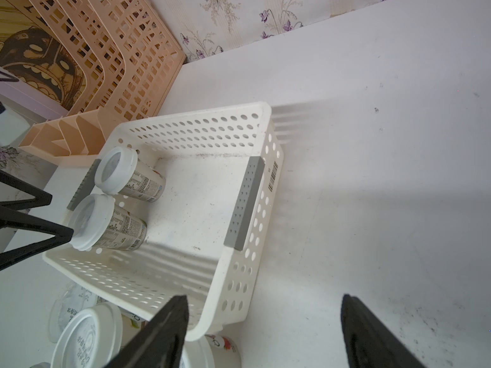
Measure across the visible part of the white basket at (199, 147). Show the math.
Real span ~ 22.0 cm
Edges: (131, 311), (236, 105)
Span in the image = sqrt((236 - 131)**2 + (311 - 105)**2) = 231 px
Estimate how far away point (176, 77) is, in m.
0.544
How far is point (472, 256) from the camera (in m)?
0.172
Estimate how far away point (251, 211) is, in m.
0.203
